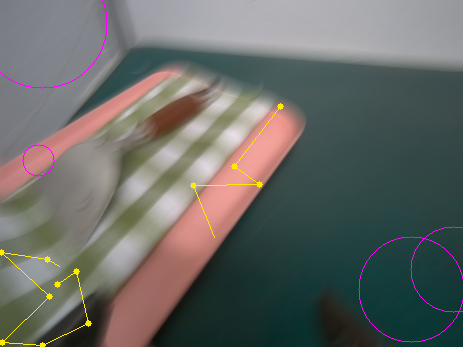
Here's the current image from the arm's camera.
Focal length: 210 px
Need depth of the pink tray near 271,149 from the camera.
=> 0.22 metres
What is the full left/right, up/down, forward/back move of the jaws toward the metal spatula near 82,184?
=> left: 0.11 metres; up: 0.01 metres; forward: 0.10 metres
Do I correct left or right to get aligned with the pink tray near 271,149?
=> right
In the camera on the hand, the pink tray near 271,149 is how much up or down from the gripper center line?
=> up: 0.02 metres
